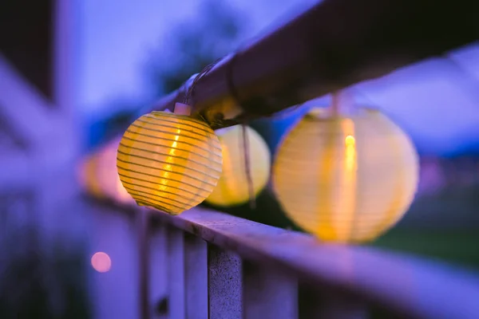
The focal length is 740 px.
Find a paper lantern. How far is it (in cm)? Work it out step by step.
Location: (346, 175)
Opposite edges: (272, 178), (417, 171)
Apparent span = sqrt((417 - 272)^2 + (178 - 171)^2) = 145 px
Actual span: about 7.6 cm
Distance = focal length * actual span / apparent span = 740 * 7.6 / 145 = 38.8 cm
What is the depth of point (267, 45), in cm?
39.3
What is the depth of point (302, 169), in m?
0.39
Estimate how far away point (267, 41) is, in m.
0.39
